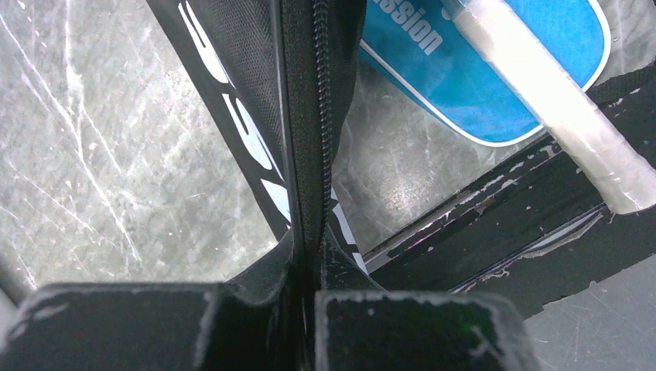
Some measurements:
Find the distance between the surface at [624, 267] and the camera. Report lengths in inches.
9.7in
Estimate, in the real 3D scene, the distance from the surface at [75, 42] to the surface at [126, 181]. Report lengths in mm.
115mm
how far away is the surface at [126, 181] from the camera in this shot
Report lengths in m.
0.289m
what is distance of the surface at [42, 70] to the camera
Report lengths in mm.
269mm
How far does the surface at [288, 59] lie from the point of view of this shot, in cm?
8.9cm
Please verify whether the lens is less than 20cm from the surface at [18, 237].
No
